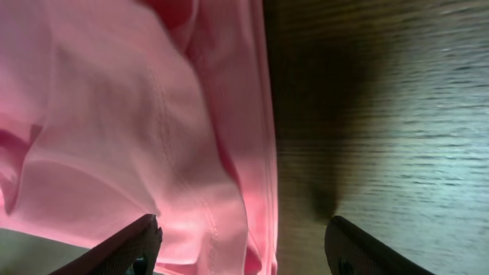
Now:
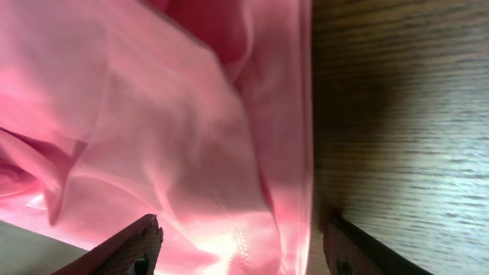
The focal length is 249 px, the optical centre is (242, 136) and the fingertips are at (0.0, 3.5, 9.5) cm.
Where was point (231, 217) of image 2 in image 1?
[197, 192]
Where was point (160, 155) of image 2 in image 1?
[118, 133]
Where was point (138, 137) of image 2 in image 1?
[94, 116]
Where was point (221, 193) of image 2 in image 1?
[182, 168]
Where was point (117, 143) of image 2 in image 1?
[72, 123]
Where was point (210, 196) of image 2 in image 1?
[173, 172]
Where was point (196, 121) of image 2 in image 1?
[151, 93]
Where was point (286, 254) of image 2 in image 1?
[255, 227]
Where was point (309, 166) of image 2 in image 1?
[270, 136]
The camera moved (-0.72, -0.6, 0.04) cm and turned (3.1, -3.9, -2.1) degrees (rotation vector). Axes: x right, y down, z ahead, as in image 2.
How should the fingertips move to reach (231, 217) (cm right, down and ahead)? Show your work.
Match in image 1: (197, 192)
Lens distortion: small
Without the rotation = (197, 192) rotated by (-3.1, 3.9, 2.1) degrees = (212, 204)
Parallax in x = 212 - 231 = -19 px
Pixels from centre = 212 - 242 = -30 px
Depth = (focal length * move right - pixels from centre * move ahead) / parallax = (249 * (-0.72) - (-30) * 0.04) / (-19) = (-179.28 - (-1.2)) / (-19) = -178.08 / (-19) = 9.4 cm
Right of the camera = (x - centre x) * depth / focal length = (231 - 242) * 9.4 / 249 = -0.4 cm
Down from the camera = (y - centre y) * depth / focal length = (217 - 136) * 9.4 / 249 = 3.1 cm
From the fingertips = (right, down, depth) - fingertips = (-0.4, 3.1, 9.4) - (0.0, 3.5, 9.5) = (-0.4, -0.4, -0.1) cm
Between the fingers? yes
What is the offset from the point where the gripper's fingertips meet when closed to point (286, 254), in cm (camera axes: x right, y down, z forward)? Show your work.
Match in image 1: (255, 227)
Lens distortion: small
Without the rotation = (255, 227) rotated by (-3.1, 3.9, 2.1) degrees = (269, 244)
Parallax in x = 269 - 286 = -17 px
Pixels from centre = 269 - 242 = 27 px
Depth = (focal length * move right - pixels from centre * move ahead) / parallax = (249 * (-0.72) - 27 * 0.04) / (-17) = (-179.28 - 1.08) / (-17) = -180.36 / (-17) = 10.6 cm
Right of the camera = (x - centre x) * depth / focal length = (286 - 242) * 10.6 / 249 = 1.9 cm
Down from the camera = (y - centre y) * depth / focal length = (254 - 136) * 10.6 / 249 = 5.0 cm
From the fingertips = (right, down, depth) - fingertips = (1.9, 5.0, 10.6) - (0.0, 3.5, 9.5) = (1.9, 1.5, 1.1) cm
Between the fingers? no
